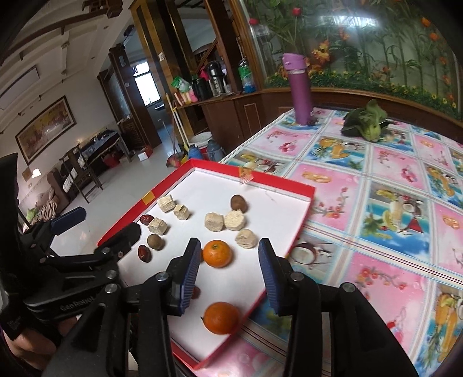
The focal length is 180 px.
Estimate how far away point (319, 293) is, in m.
0.063
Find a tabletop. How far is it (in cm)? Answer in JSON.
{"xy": [376, 186], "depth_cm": 22.2}
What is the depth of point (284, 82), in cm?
113.9
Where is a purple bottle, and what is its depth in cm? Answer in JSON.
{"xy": [299, 90], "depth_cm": 40.9}
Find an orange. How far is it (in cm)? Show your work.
Location: (217, 253)
Opposite edges: (206, 243), (228, 264)
Apparent size = sqrt((228 - 206)^2 + (264 - 243)^2) = 30 px
Physical size ≈ 3.4 cm
Depth = focal length * physical size / apparent size = 180 * 3.4 / 30 = 20.4 cm
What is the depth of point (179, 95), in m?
1.697
